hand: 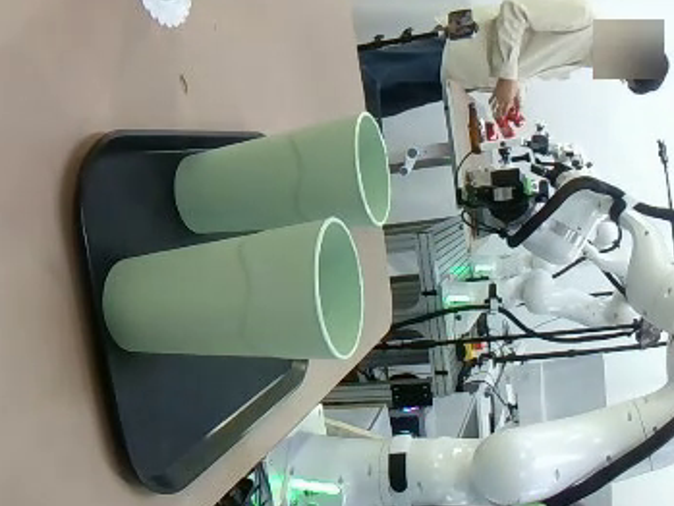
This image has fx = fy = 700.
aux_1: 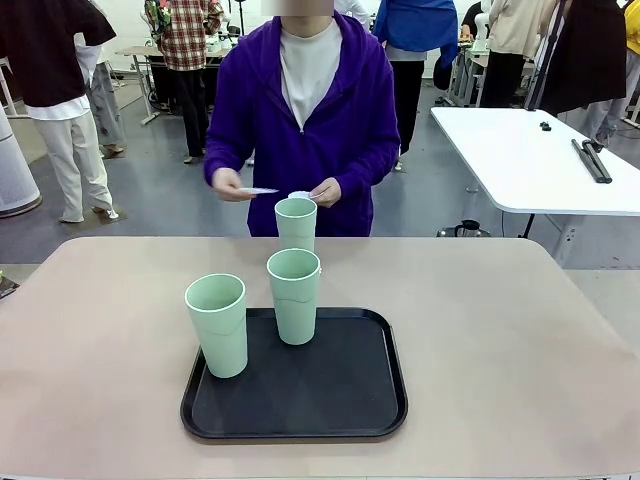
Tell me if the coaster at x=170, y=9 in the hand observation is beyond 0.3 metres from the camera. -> yes
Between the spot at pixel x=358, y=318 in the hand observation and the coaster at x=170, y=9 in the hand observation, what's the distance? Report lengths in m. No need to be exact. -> 0.34
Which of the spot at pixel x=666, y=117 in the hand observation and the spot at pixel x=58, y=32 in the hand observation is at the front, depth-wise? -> spot at pixel x=58, y=32 in the hand observation
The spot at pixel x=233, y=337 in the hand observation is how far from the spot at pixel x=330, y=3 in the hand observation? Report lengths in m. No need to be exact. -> 0.86
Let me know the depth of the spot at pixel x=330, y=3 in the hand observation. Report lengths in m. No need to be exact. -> 1.12
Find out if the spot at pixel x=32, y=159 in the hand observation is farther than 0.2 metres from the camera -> yes
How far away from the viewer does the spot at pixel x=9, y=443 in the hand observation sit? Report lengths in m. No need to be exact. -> 0.35
